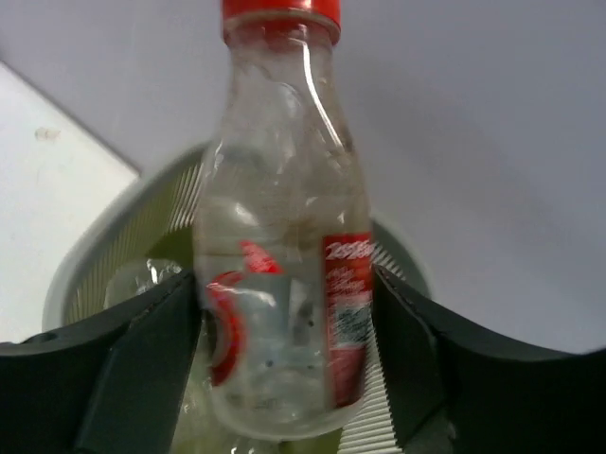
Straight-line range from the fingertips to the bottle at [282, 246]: 28 millimeters.
